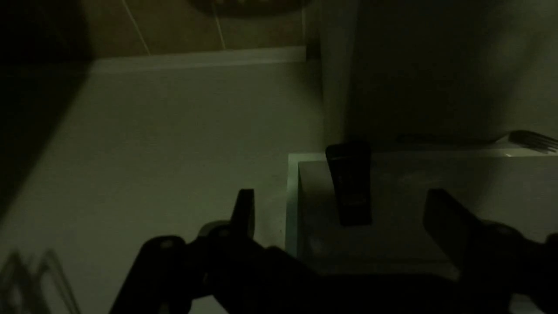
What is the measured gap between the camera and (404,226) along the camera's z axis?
1.780 feet

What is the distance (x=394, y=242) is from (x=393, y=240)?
15mm

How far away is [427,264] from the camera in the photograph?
663 millimetres

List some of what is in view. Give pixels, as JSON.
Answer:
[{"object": "fork", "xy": [534, 139]}]

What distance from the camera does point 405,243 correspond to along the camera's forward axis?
599 millimetres

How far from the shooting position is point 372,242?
23.78 inches

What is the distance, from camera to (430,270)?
659 millimetres

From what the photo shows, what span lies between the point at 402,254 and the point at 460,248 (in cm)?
56.9

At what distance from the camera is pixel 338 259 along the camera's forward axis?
0.68 metres

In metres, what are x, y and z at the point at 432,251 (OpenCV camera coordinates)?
(0.297, 0.182, 0.628)

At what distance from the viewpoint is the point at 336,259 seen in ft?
2.22

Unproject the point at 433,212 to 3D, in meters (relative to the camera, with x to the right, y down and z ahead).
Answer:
(0.073, 0.026, 0.153)

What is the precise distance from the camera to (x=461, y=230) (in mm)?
129
